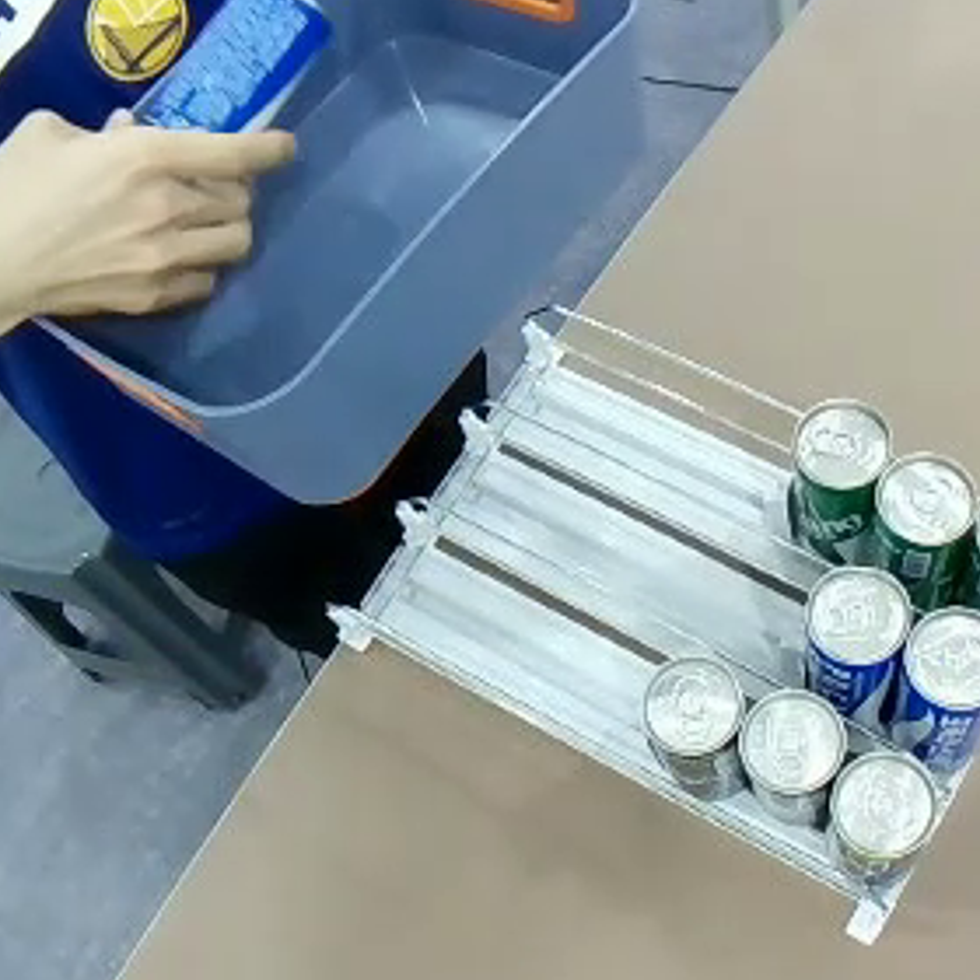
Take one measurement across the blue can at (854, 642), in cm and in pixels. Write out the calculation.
True size ≈ 4.6 cm
Edge pixels: (808, 628), (898, 655)
Size in pixels = √((898 − 808)² + (655 − 628)²) = 94 px
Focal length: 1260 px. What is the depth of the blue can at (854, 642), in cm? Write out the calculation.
Distance = focal length × true size / size in pixels = 1260 × 4.6 / 94 = 61.7 cm
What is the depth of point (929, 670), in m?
0.584
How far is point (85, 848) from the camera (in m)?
1.727
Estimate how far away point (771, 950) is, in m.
0.697
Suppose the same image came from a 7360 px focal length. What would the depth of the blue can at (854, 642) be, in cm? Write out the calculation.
Distance = focal length × true size / size in pixels = 7360 × 4.6 / 94 = 360.2 cm
